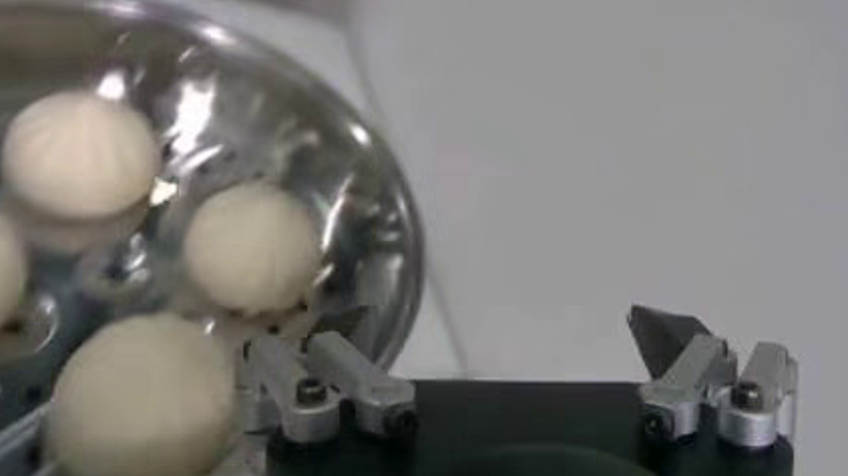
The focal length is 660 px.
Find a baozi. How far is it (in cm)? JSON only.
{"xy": [244, 246], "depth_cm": 35.3}
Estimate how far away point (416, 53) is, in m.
0.77
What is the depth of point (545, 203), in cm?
53.6
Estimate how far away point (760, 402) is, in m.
0.15
